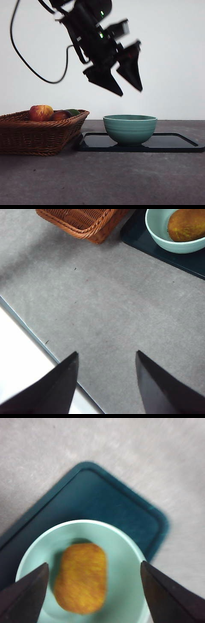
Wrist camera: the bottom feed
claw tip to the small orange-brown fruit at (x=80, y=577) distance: 72 mm
